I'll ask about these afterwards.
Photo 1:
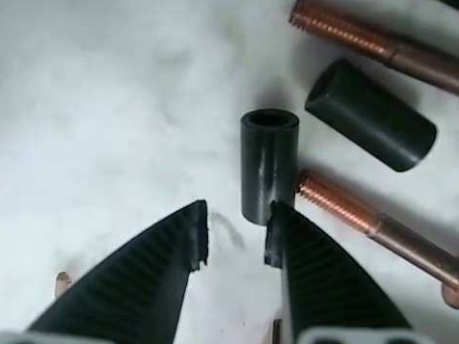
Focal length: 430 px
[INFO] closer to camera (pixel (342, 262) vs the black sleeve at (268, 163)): Pixel (342, 262)
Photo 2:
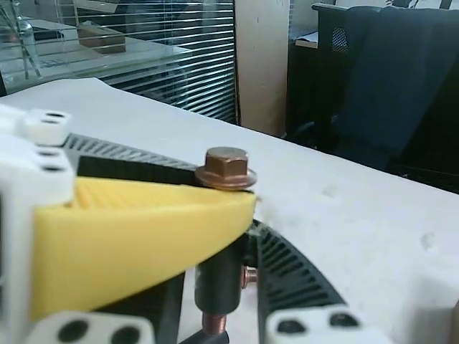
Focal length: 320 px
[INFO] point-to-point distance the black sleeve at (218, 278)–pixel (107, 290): 6.0 centimeters
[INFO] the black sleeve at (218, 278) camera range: 12.2 centimeters
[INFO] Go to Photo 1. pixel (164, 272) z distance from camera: 10.3 centimeters
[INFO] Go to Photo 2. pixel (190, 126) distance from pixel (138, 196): 48.3 centimeters
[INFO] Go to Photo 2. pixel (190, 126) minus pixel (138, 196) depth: 47.2 centimeters
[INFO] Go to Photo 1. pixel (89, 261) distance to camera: 17.4 centimeters
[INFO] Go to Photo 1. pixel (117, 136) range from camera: 14.5 centimeters
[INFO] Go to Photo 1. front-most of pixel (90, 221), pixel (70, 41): Pixel (70, 41)
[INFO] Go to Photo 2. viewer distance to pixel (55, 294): 6.2 centimeters
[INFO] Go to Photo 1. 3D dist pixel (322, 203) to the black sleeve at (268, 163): 2.9 centimeters
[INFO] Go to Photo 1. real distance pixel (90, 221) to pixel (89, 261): 2.0 centimeters
